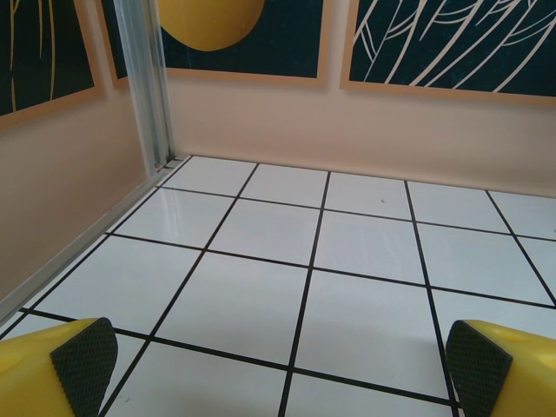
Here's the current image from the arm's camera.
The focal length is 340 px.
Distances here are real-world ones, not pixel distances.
Query: Please give distance of the spot at pixel <279, 259> from the spot at pixel <267, 58>.
Result: 0.281 m
Query: hey which is further back, the spot at pixel <279, 259> or the spot at pixel <396, 92>
Result: The spot at pixel <396, 92>
Query: Of the spot at pixel <257, 44> and the spot at pixel <18, 42>, which one is farther from the camera?
Result: The spot at pixel <257, 44>
Query: Now determine: the spot at pixel <267, 58> or the spot at pixel <109, 357>, which is farther from the camera?
Result: The spot at pixel <267, 58>
Query: Camera distance of the spot at pixel <517, 169>?
Result: 0.449 m
